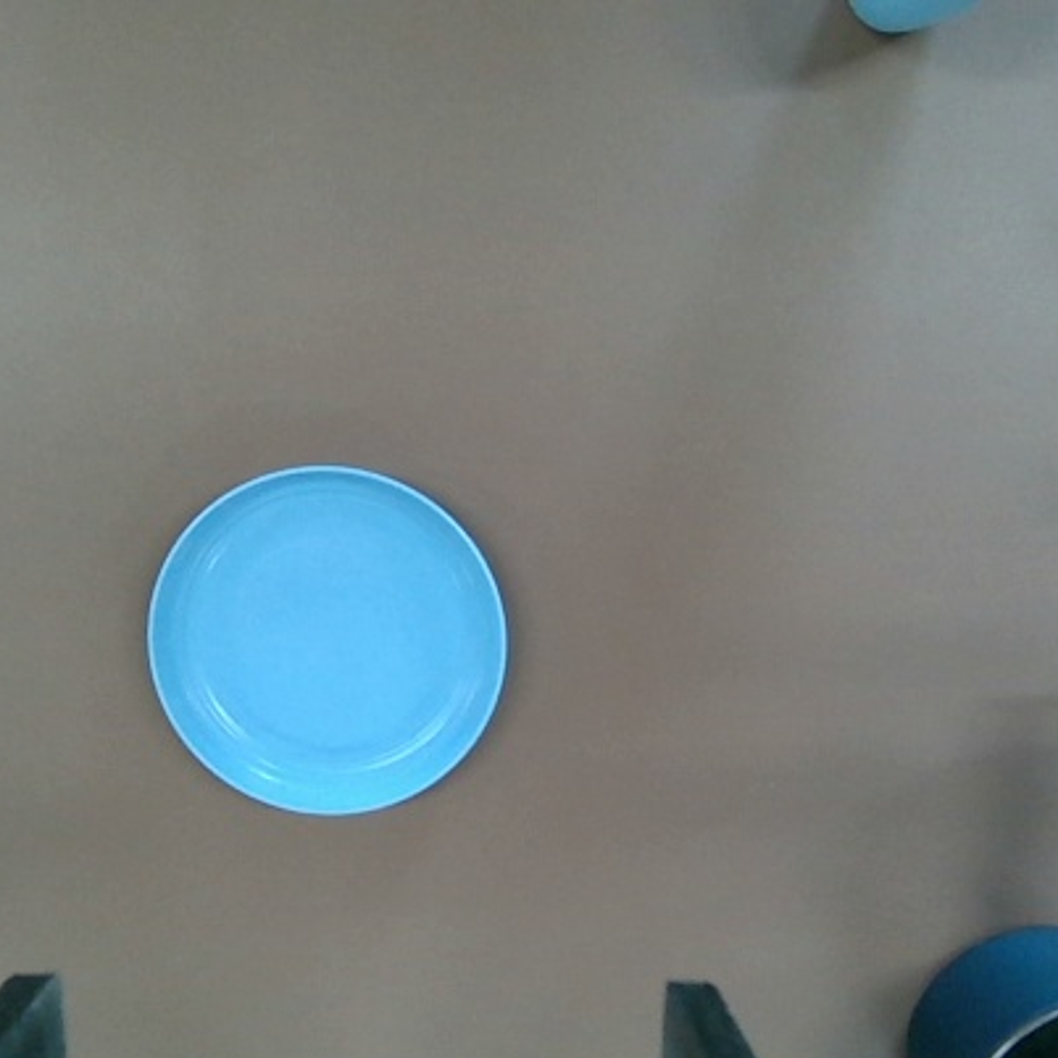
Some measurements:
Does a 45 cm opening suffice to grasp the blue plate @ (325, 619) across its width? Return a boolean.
True
